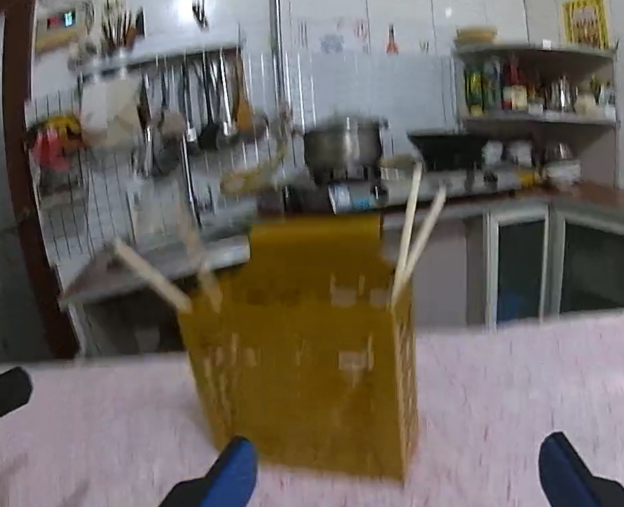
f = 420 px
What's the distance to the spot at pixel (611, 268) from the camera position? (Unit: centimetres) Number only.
112.0
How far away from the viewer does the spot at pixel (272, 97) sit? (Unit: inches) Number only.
58.9
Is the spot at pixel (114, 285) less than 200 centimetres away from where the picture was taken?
yes
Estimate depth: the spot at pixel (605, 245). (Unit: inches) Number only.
44.3
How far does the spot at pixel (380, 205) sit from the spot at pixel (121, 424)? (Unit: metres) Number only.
0.926
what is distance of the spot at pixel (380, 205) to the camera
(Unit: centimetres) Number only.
115.2
